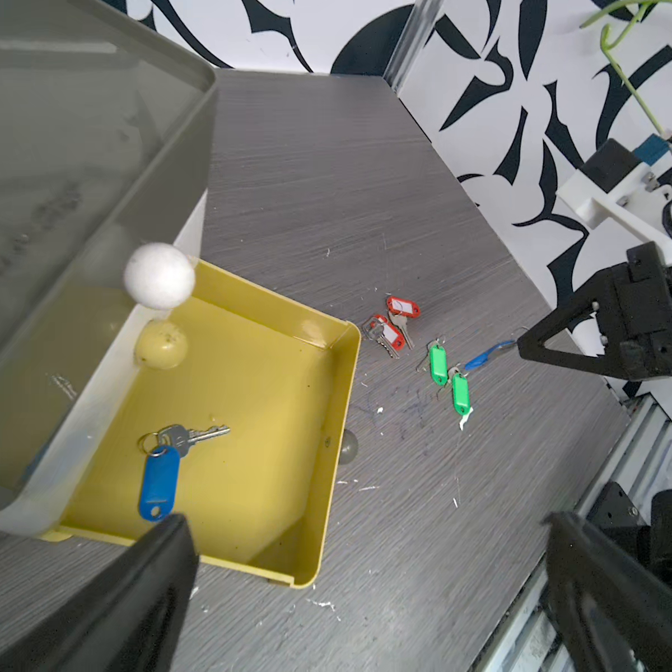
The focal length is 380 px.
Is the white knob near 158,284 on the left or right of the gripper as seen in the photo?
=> left
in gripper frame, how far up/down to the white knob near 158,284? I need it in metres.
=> up: 0.029
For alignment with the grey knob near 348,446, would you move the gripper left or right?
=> left
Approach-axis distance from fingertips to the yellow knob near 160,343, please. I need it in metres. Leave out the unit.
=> 0.127
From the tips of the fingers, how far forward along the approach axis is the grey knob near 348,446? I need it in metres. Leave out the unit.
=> 0.186
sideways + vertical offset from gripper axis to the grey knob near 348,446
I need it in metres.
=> left: 0.013, down: 0.150
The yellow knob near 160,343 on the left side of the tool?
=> yes
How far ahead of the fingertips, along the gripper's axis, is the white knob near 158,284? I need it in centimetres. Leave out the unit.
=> 9.0
